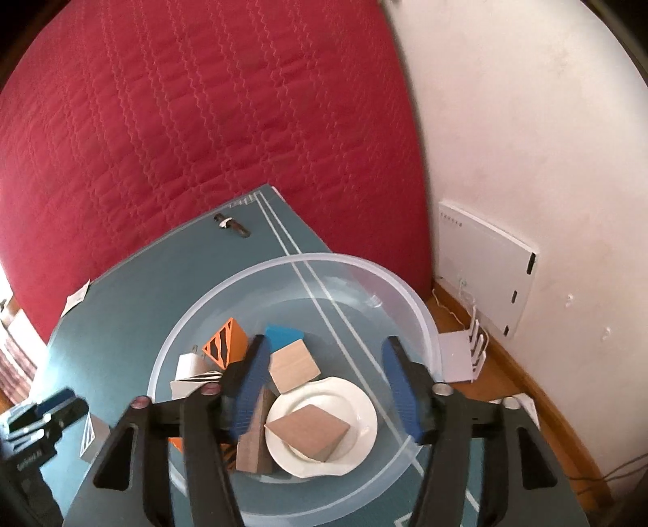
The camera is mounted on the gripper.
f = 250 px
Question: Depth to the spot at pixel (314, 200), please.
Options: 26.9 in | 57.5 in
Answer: 26.9 in

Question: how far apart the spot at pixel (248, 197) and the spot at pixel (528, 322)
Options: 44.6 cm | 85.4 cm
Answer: 85.4 cm

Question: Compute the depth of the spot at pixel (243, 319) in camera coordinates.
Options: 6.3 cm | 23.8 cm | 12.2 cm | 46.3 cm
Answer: 23.8 cm

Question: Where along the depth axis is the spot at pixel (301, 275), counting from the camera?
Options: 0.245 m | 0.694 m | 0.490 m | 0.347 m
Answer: 0.245 m

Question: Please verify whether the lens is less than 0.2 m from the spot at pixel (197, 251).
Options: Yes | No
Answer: No

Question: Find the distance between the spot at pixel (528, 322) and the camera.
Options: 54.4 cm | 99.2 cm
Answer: 54.4 cm

